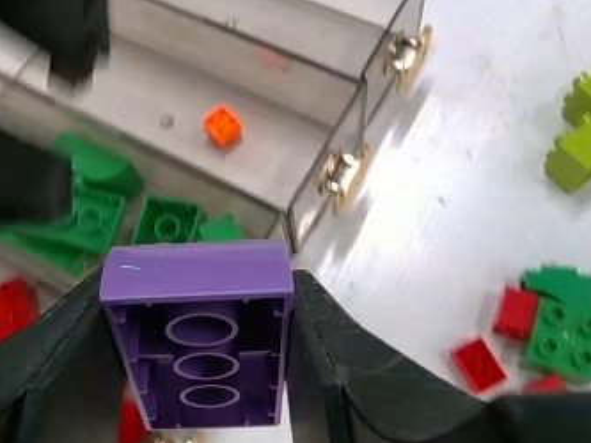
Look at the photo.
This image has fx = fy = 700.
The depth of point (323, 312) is 11.4 centimeters.
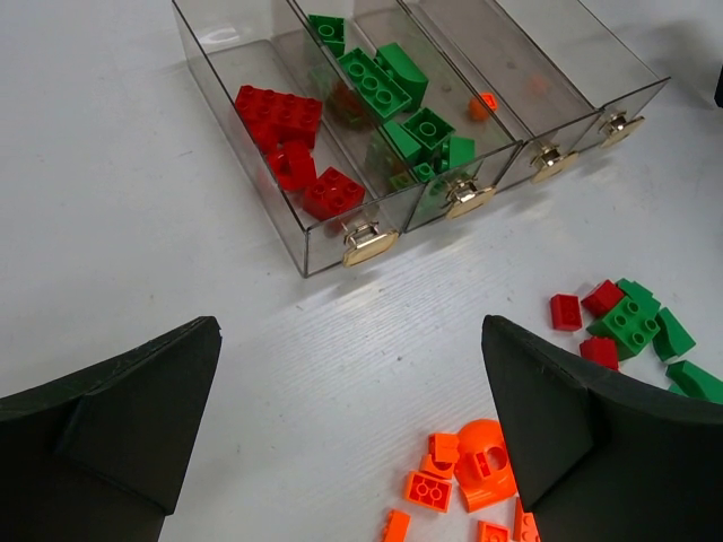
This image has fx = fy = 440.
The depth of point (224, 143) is 33.6 centimeters.
